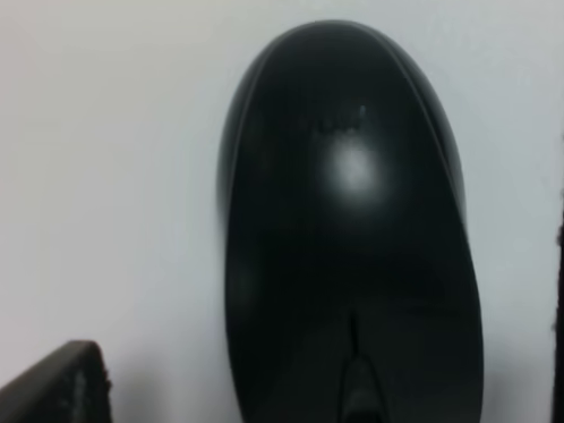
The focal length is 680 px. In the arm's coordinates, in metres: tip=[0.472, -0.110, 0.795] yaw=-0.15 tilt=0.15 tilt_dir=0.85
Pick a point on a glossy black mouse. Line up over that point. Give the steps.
Glossy black mouse: pixel (355, 324)
Going straight down, the gripper lands at: (361, 326)
Gap right in the image ≈ -0.001 m
Gap up in the image ≈ 0.001 m
Image right, in the arm's axes = (cos(yaw), sin(yaw)) = (cos(-0.15), sin(-0.15)) = (0.989, -0.149)
Image up, in the arm's axes = (-sin(yaw), cos(yaw)) = (0.149, 0.989)
Move = gap right * image right + gap up * image up = -0.001 * (0.989, -0.149) + 0.001 * (0.149, 0.989) = (-0.001, 0.001) m
New position = tip + move = (0.472, -0.110) + (-0.001, 0.001) = (0.471, -0.109) m
Length of the move = sqrt((-0.001)^2 + 0.001^2) = 0.001 m
Lined up already (within 0.02 m)? 0.001 < 0.02, so yes
